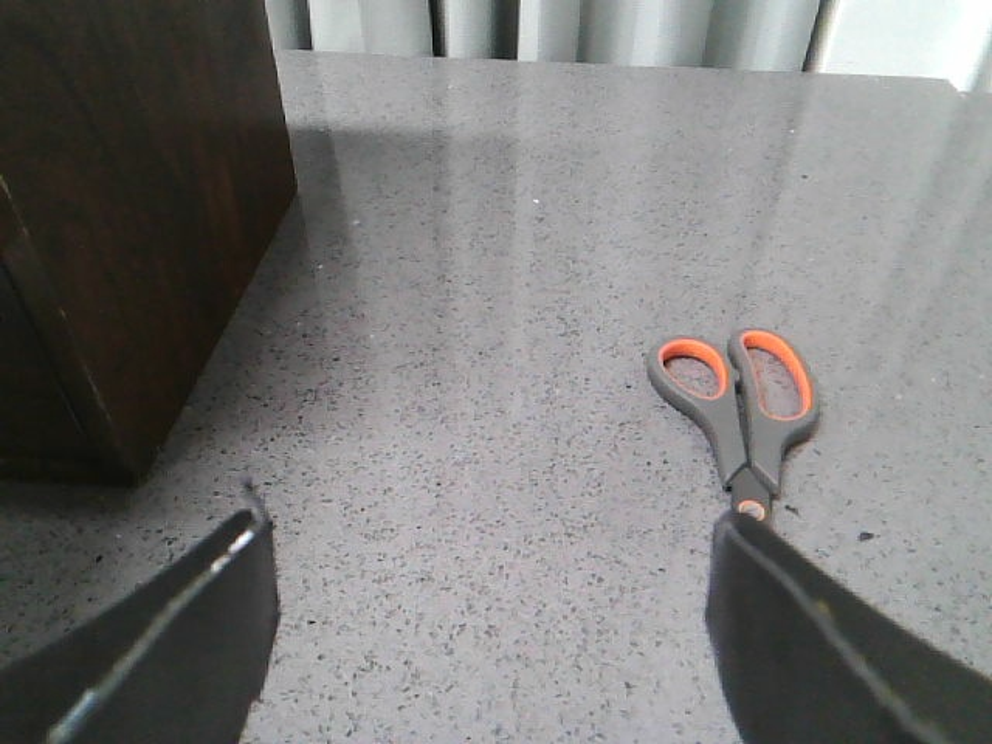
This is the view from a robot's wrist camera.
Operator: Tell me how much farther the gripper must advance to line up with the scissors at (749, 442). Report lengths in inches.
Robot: Around 7.9 inches forward.
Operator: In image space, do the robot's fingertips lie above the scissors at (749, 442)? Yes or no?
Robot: No.
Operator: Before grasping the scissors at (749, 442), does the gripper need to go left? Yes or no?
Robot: No.
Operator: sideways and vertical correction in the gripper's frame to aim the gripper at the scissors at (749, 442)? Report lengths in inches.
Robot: It's 4.4 inches right and 3.3 inches down in the gripper's frame.
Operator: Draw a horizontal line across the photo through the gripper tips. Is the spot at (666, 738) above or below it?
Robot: The spot at (666, 738) appears below the gripper tips in the photo.
